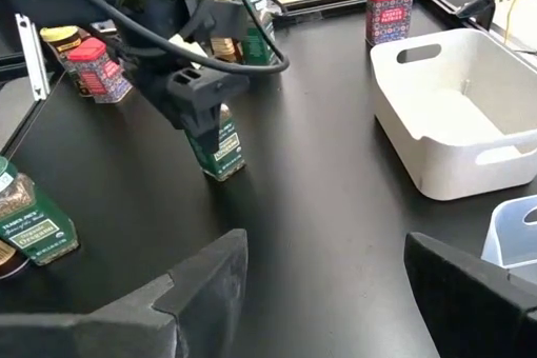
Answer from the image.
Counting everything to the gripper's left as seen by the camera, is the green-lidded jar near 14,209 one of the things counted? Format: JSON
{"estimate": "yes"}
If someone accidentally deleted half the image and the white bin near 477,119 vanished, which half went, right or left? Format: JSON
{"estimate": "right"}
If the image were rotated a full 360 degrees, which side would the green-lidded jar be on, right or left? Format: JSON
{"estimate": "left"}
